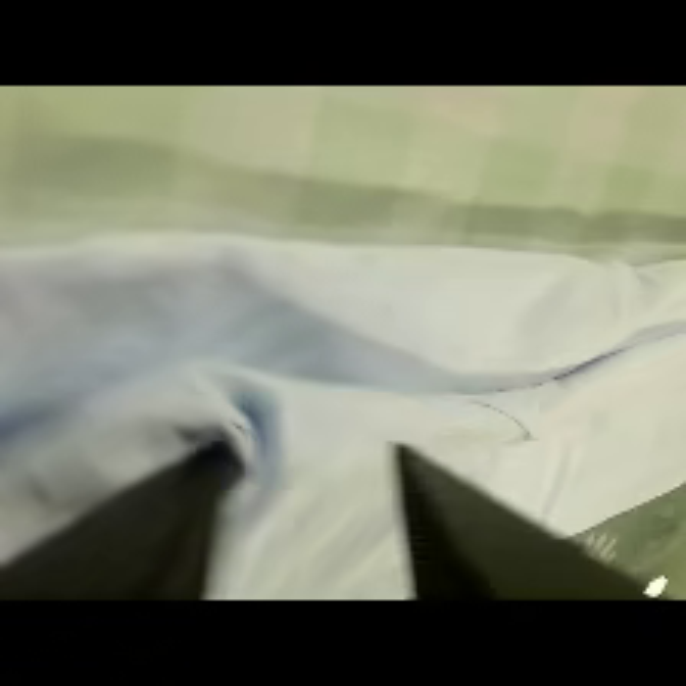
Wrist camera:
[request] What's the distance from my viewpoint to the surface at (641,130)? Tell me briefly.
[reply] 29.7 cm from the camera.
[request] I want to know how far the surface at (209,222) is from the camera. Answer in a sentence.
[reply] I'd say 19.7 cm.
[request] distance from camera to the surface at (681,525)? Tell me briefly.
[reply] Approximately 56.7 cm.
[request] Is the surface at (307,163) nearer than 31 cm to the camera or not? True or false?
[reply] true
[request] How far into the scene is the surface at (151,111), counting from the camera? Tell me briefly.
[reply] About 17.3 cm.
